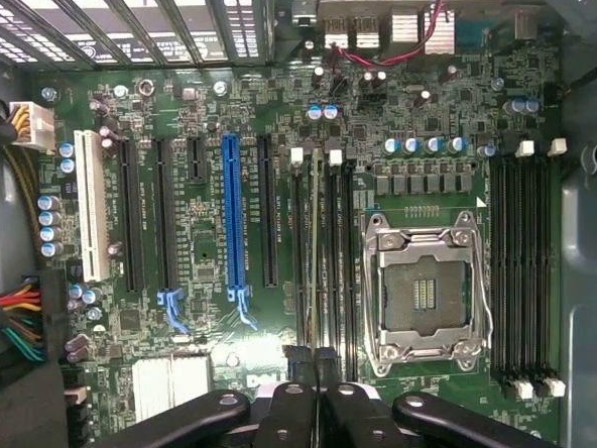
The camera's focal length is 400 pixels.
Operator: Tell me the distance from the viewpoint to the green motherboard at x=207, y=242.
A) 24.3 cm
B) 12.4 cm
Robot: A)
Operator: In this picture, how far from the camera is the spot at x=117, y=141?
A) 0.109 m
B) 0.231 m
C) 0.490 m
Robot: B)
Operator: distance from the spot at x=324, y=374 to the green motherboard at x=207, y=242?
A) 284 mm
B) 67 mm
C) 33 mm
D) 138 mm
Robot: D)
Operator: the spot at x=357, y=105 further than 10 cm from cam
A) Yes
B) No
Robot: A)
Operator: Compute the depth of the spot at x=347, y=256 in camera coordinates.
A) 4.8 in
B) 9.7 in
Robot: B)
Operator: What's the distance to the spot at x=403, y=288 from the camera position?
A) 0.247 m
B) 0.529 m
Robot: A)
